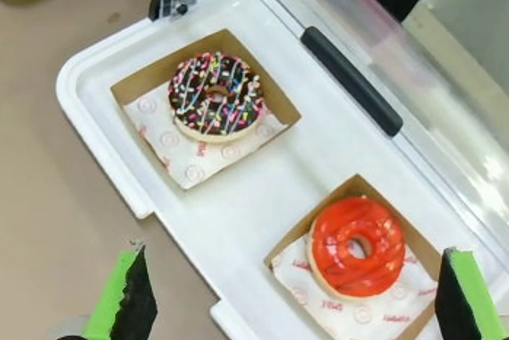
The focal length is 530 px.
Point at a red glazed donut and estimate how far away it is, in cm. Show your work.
Location: (359, 221)
Edges: (356, 197), (356, 296)
Size in the image = 296 - 197 = 99 px
Actual size: about 9.2 cm
Depth = focal length * actual size / size in the image = 530 * 9.2 / 99 = 49.3 cm
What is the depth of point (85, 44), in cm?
54.2
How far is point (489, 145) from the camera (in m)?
0.359
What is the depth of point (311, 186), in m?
0.515
